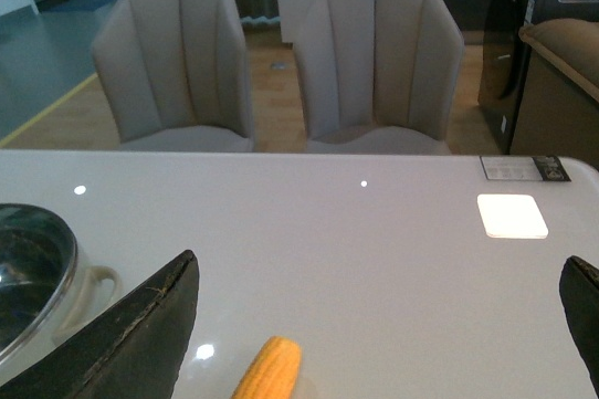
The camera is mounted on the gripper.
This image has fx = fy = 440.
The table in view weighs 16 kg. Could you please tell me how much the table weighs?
16 kg
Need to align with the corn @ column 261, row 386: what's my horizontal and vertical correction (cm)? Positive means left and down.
(+7.7, +27.2)
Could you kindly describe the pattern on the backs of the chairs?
The chair backs have vertical seams that fan out towards the top.
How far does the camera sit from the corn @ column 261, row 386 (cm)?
36.9
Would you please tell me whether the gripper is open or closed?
The gripper is open, with its two fingers wide apart.
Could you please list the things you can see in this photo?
I can see a white table with a yellow corn-like item, a pot with a pale handle, a small white square and a label on it, two grey chairs behind it, and dark gripper fingers at the edges.
